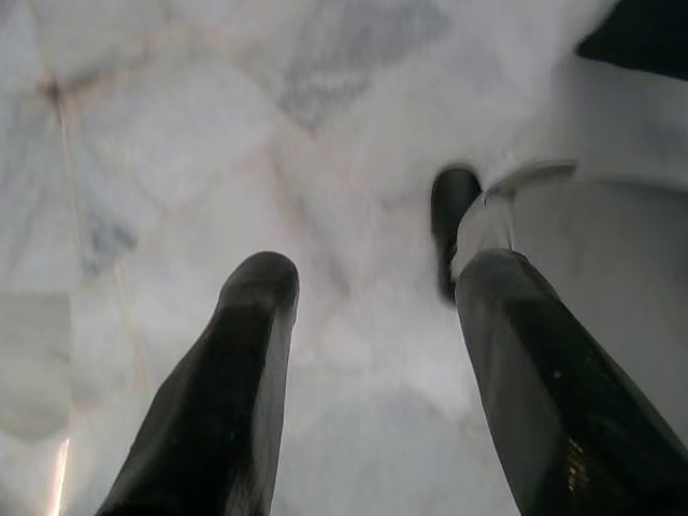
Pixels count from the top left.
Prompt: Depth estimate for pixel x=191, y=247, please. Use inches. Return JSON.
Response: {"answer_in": 24.4}

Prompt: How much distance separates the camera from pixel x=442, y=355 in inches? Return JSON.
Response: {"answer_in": 23.7}

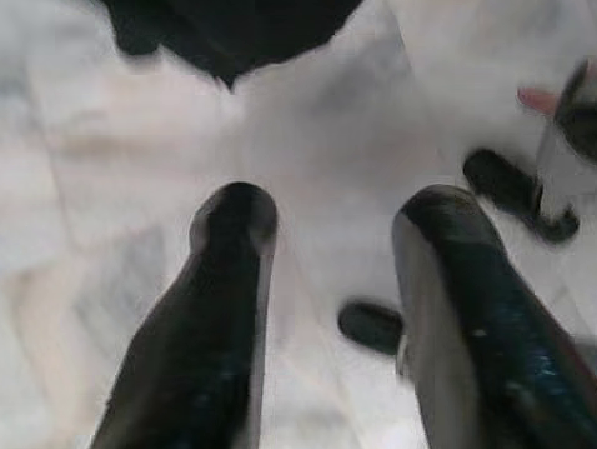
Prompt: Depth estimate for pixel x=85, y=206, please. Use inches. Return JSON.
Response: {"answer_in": 29.1}

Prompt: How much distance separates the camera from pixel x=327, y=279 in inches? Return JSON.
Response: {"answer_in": 28.4}

